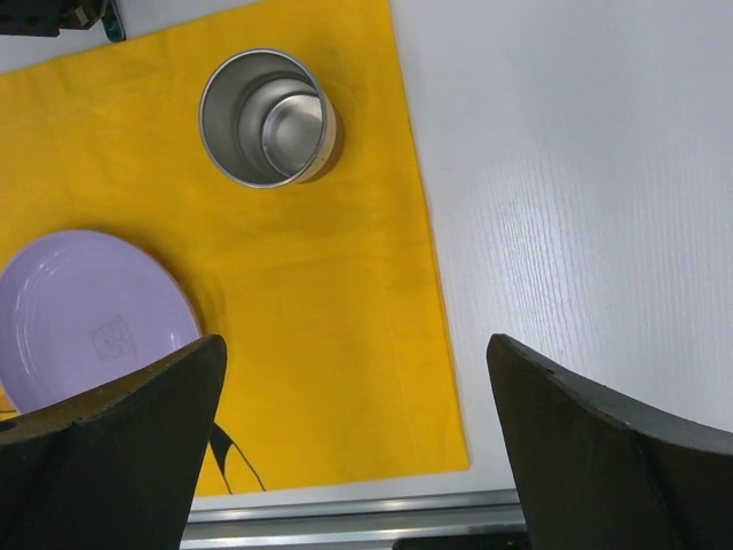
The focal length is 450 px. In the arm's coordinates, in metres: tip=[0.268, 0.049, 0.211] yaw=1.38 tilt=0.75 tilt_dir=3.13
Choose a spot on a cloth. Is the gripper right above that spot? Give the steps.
Cloth: pixel (314, 275)
Where the gripper would land: (400, 271)
Gap right in the image ≈ -0.067 m
Gap up in the image ≈ -0.005 m
Image right, in the arm's axes = (cos(yaw), sin(yaw)) = (cos(1.38), sin(1.38)) = (0.190, 0.982)
Image up, in the arm's axes = (-sin(yaw), cos(yaw)) = (-0.982, 0.190)
Move = gap right · image right + gap up · image up = -0.067 · (0.190, 0.982) + (-0.005) · (-0.982, 0.190) = (-0.008, -0.067) m
New position = tip + move = (0.268, 0.049) + (-0.008, -0.067) = (0.260, -0.018) m
Distance to move = √((-0.008)² + (-0.067)²) = 0.067 m
Lined up (within 0.02 m)? 0.067 ≥ 0.02, so no
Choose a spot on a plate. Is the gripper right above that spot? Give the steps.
Plate: pixel (93, 309)
Where the gripper would land: (400, 271)
Gap right in the image ≈ -0.264 m
Gap up in the image ≈ -0.041 m
Image right, in the arm's axes = (cos(yaw), sin(yaw)) = (cos(1.38), sin(1.38)) = (0.190, 0.982)
Image up, in the arm's axes = (-sin(yaw), cos(yaw)) = (-0.982, 0.190)
Move = gap right · image right + gap up · image up = -0.264 · (0.190, 0.982) + (-0.041) · (-0.982, 0.190) = (-0.010, -0.267) m
New position = tip + move = (0.268, 0.049) + (-0.010, -0.267) = (0.258, -0.218) m
Distance to move = √((-0.010)² + (-0.267)²) = 0.267 m
Lined up (within 0.02 m)? 0.267 ≥ 0.02, so no
